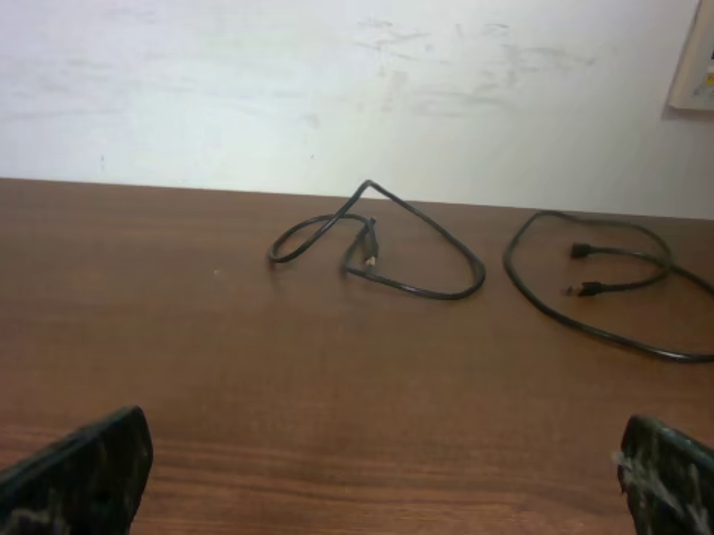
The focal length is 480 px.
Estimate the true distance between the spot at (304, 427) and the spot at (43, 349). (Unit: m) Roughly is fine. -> Roughly 0.21 m.
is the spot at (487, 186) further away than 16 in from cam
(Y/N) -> Y
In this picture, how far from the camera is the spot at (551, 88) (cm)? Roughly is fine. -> It's about 54 cm away.
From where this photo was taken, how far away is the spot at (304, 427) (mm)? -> Roughly 312 mm from the viewpoint.
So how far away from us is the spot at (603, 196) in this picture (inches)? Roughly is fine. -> That's 24 in.
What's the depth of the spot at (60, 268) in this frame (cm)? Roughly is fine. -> 47 cm.
